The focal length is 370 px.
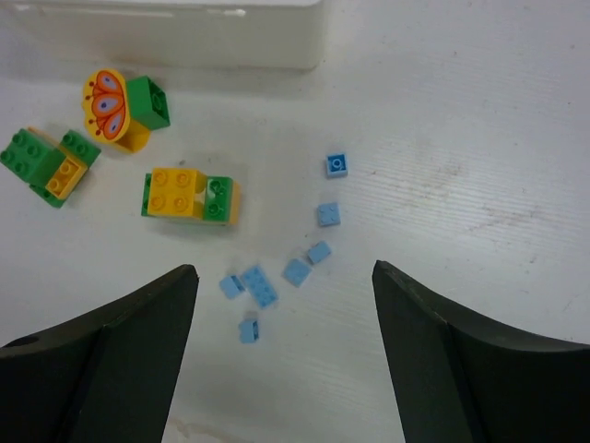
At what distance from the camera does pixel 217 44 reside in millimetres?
271

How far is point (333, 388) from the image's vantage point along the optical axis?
0.277 metres

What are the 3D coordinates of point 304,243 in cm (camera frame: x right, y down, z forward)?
(0.6, 1.5, 29.1)

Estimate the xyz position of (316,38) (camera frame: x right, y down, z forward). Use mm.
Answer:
(14, -131, 255)

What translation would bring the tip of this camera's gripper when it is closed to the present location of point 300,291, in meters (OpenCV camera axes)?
(0.009, 0.033, 0.138)

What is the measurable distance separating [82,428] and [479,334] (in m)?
0.083

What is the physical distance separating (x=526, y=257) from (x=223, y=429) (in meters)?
0.267

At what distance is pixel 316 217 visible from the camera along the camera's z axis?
292 mm

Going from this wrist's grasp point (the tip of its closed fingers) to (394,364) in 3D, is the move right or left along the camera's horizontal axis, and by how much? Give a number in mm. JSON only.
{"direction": "right", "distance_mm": 37}

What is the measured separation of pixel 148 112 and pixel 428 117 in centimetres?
22.1

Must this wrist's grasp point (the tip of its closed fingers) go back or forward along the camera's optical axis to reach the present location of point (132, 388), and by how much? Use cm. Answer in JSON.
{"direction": "back", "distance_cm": 5.7}

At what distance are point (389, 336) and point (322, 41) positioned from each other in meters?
0.228

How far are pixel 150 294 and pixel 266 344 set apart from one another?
0.194 meters

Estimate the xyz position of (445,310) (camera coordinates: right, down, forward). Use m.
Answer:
(0.038, 0.022, 0.092)

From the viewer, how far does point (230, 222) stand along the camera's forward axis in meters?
0.263

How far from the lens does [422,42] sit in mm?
296

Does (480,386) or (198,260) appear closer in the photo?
(480,386)

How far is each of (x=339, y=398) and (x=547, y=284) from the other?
6.93 inches

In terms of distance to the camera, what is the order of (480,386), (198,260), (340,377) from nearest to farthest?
(480,386), (340,377), (198,260)

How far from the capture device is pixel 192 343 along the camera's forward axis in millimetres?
293

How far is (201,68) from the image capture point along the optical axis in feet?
1.039

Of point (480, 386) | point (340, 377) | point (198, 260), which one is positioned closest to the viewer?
point (480, 386)

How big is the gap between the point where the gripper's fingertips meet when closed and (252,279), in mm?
145

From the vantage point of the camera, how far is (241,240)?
0.297m

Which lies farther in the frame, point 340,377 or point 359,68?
point 359,68

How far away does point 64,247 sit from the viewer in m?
0.315
